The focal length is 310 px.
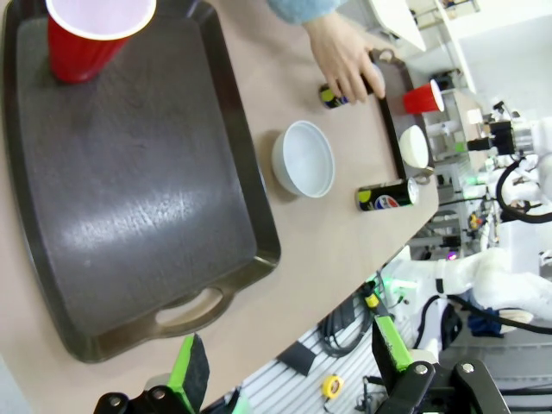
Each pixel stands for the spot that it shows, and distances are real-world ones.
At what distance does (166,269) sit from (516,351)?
4.129 m

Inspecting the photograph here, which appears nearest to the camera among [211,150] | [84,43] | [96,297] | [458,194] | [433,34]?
[84,43]

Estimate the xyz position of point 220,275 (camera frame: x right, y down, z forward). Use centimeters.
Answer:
(-6.0, 7.6, 37.6)

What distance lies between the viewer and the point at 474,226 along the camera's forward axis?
2.416 meters

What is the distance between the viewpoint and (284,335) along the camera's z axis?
429 mm

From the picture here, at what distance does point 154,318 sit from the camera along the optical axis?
0.308 metres

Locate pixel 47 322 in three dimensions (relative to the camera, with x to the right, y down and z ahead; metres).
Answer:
(-0.214, 0.105, 0.237)

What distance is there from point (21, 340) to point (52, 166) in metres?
0.173

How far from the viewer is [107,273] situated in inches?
11.21

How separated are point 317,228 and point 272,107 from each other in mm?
205

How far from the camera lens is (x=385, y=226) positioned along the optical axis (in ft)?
2.191

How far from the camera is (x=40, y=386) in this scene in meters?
0.215

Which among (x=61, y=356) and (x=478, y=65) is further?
(x=478, y=65)

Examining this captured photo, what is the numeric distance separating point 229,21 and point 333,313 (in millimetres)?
676

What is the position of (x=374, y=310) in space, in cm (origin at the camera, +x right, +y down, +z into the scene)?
(31.4, 28.9, 86.7)

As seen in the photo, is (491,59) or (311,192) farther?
(491,59)

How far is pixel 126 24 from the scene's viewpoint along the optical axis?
0.216 metres

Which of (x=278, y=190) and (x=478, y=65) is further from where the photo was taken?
(x=478, y=65)

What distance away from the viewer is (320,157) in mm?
490

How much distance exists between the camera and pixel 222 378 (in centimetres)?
35.5

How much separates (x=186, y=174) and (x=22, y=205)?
190mm

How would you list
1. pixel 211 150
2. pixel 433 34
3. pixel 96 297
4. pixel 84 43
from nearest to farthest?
pixel 84 43 < pixel 96 297 < pixel 211 150 < pixel 433 34

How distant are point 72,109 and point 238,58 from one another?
25.7 cm
